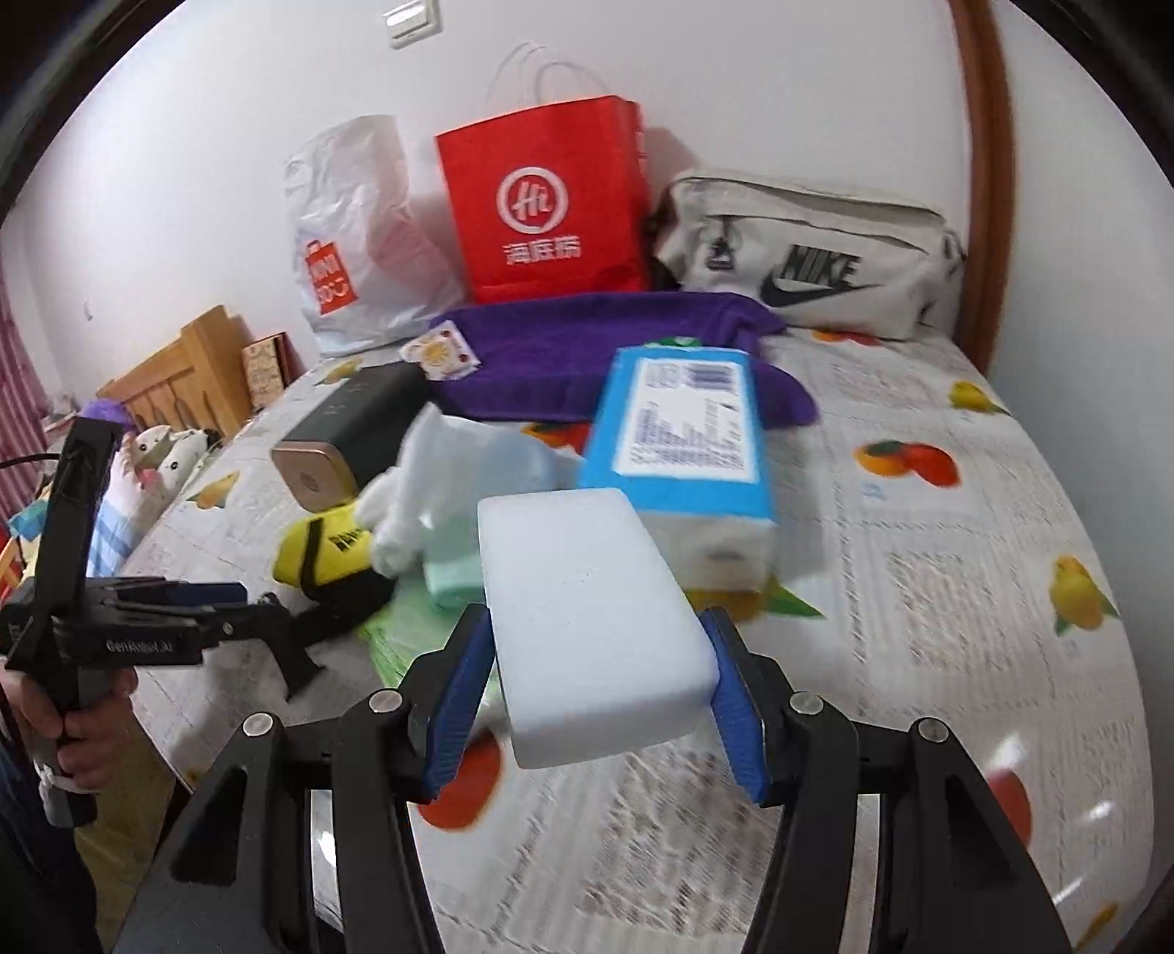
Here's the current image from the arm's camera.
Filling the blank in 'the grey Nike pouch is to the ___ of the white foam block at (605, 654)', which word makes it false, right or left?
Left
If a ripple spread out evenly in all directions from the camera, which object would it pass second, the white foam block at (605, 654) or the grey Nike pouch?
The grey Nike pouch
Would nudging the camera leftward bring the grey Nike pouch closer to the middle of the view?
No
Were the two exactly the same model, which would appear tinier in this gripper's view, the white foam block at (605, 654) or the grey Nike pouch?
The grey Nike pouch
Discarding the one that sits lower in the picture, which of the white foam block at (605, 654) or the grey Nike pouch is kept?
The grey Nike pouch
